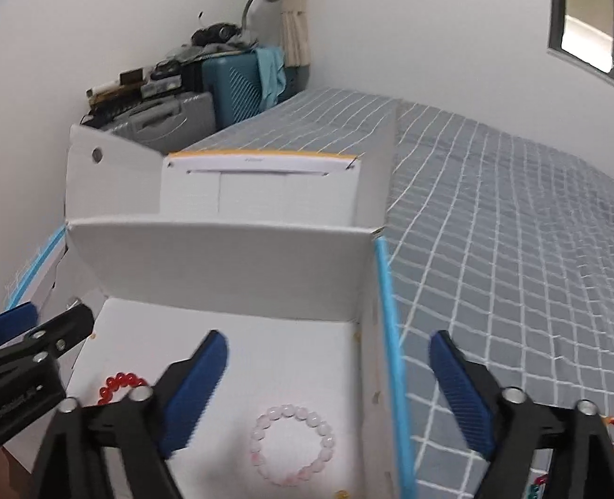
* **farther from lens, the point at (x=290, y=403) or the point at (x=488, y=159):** point at (x=488, y=159)
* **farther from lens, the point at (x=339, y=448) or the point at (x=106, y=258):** point at (x=106, y=258)
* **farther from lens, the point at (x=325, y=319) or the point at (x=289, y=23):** point at (x=289, y=23)
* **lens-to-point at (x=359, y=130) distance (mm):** 848
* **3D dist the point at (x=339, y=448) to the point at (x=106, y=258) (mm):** 305
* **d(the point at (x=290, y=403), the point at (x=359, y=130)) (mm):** 823
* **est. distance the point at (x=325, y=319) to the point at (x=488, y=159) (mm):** 750
